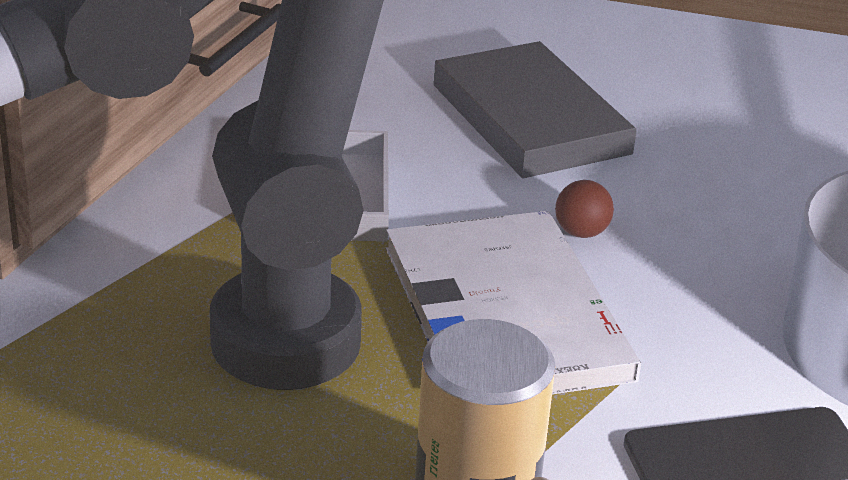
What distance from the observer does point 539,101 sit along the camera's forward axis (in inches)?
51.73

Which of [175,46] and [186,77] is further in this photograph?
[186,77]

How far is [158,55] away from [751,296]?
459 millimetres

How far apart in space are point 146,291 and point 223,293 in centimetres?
8.2

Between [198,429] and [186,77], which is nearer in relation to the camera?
[198,429]

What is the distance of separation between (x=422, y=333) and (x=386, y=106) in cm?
30.7

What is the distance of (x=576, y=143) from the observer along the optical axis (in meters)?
1.267

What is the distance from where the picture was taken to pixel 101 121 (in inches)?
45.71

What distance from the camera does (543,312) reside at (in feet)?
3.583

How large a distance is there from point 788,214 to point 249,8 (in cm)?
45.5

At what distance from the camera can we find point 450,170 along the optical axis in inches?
49.91

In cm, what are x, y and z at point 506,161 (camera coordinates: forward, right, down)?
(128.0, 6.5, -6.2)

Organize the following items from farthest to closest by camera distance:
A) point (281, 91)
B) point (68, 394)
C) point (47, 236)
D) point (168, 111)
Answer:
point (168, 111) → point (47, 236) → point (68, 394) → point (281, 91)

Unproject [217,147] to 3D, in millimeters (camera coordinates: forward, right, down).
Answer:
(1014, -129, -58)

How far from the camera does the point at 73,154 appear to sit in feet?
3.736

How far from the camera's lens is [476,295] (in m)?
1.104

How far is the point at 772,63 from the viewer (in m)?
1.443
